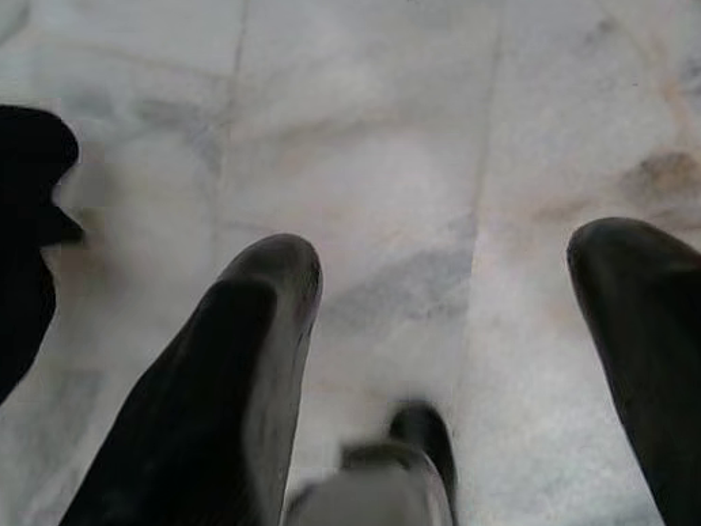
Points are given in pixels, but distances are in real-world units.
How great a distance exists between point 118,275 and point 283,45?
358 millimetres

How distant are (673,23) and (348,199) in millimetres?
425

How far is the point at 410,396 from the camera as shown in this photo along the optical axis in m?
0.629

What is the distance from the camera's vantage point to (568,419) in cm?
60.3

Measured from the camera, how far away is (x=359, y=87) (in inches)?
26.40

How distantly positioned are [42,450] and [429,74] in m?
0.672

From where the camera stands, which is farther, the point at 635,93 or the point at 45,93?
the point at 45,93

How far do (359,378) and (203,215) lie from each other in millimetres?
279

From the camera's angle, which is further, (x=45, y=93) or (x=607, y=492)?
(x=45, y=93)

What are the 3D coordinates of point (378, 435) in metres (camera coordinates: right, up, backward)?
(0.032, -0.198, -0.630)

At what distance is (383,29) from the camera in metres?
0.671

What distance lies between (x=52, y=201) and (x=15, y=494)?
0.374 metres

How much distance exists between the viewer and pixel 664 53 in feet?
2.025

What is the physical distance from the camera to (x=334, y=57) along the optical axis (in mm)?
679

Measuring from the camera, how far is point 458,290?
2.070ft

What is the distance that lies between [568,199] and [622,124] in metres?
0.106

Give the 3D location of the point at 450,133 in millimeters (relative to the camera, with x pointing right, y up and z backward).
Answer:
(119, 154, -648)

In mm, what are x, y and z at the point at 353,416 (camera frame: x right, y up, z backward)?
(4, -178, -636)

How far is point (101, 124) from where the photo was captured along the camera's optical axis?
732 millimetres

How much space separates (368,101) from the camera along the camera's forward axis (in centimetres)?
66.7
